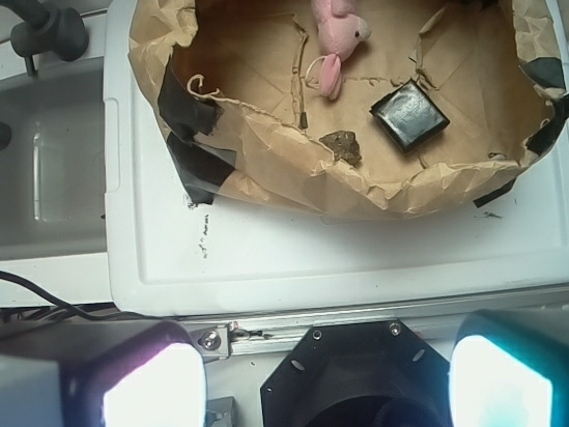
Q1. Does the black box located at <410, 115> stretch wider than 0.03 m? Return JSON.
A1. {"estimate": true}

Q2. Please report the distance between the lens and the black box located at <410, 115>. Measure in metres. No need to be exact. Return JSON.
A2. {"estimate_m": 0.26}

